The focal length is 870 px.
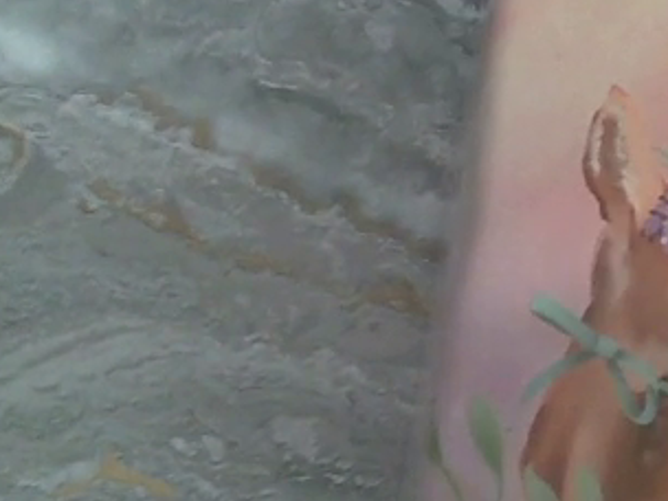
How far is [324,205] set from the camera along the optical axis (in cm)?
18.2

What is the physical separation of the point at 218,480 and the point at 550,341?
9.8 centimetres

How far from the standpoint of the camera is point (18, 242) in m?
0.18

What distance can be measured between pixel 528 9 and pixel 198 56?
0.10 meters

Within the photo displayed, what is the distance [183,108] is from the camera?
187 mm

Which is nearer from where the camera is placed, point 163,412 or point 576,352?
point 576,352

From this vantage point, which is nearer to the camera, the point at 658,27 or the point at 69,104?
the point at 658,27

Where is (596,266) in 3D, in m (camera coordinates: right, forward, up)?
(0.028, 0.090, -0.002)

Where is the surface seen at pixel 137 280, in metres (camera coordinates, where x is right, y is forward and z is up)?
(-0.038, 0.179, -0.006)

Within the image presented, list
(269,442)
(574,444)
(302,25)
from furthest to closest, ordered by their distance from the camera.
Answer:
1. (302,25)
2. (269,442)
3. (574,444)

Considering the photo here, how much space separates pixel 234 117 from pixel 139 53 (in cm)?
2.3

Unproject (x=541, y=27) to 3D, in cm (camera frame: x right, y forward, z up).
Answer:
(2.3, 9.7, 2.5)

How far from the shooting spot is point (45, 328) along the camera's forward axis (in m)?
0.18

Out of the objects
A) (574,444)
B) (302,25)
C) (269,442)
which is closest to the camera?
(574,444)

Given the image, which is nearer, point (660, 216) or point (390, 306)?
point (660, 216)

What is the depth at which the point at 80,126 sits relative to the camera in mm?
187

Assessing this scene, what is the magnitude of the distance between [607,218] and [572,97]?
0.01 meters

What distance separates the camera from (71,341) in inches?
6.94

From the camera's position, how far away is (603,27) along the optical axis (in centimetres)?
9.7

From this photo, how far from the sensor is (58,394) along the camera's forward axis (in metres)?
0.17

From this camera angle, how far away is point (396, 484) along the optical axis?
0.17 m

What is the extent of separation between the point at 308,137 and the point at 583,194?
0.328 ft

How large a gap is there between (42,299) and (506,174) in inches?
4.51
